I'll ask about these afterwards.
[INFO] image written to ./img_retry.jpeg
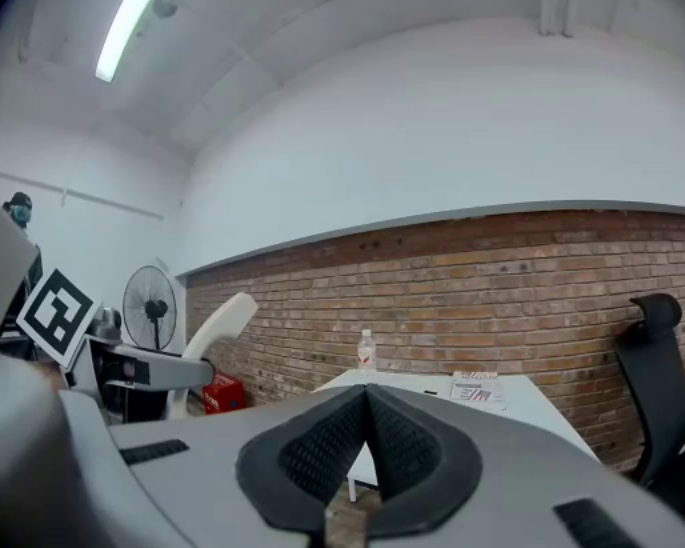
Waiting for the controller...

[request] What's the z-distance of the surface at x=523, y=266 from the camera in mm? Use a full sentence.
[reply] The camera's distance to the surface at x=523, y=266 comes out to 641 mm.
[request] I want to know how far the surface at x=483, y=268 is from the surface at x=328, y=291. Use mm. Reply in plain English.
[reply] Straight-line distance, the surface at x=483, y=268 to the surface at x=328, y=291: 771 mm.
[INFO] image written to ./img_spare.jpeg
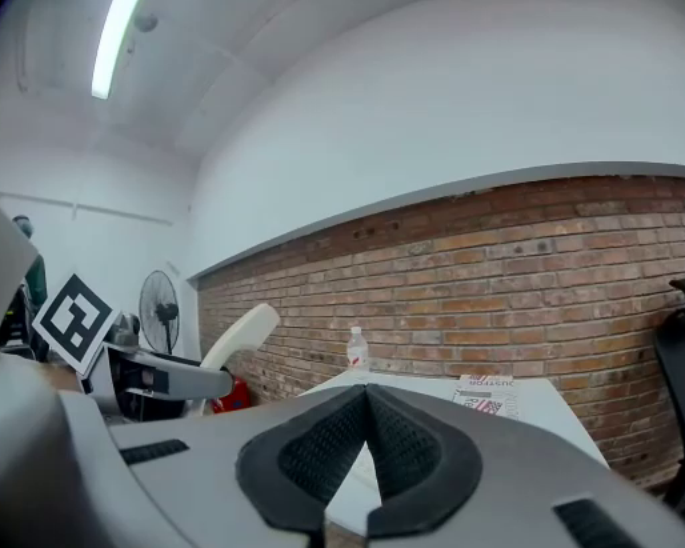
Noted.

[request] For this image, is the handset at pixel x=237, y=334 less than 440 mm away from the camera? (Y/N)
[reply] Y
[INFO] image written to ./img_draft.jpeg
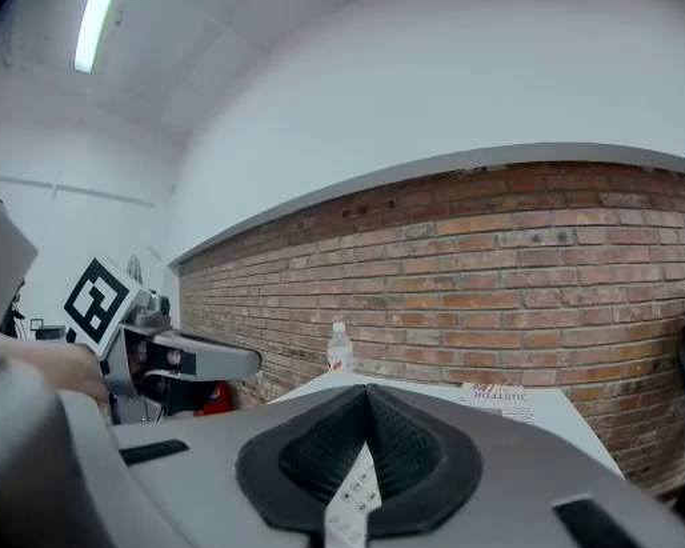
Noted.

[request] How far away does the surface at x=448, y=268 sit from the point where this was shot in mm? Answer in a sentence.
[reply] The surface at x=448, y=268 lies at roughly 571 mm from the camera.
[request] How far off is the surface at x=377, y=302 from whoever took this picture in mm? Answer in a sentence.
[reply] Relative to the camera, the surface at x=377, y=302 sits at a depth of 695 mm.
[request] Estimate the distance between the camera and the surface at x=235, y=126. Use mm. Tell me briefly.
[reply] The camera depth at the surface at x=235, y=126 is 1231 mm.
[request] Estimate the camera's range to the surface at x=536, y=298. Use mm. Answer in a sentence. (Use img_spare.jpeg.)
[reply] From the lens, the surface at x=536, y=298 is about 487 mm away.
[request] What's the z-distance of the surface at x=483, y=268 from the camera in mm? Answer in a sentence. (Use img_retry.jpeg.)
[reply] Judging by eye, the surface at x=483, y=268 is 727 mm from the camera.
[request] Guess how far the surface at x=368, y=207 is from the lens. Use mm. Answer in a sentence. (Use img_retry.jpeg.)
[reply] The distance between the lens and the surface at x=368, y=207 is 882 mm.
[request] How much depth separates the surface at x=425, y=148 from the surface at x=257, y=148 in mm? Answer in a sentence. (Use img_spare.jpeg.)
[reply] Subtracting the depth of the surface at x=425, y=148 from that of the surface at x=257, y=148 gives 747 mm.
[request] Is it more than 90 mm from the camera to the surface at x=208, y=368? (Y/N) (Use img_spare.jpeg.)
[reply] Y
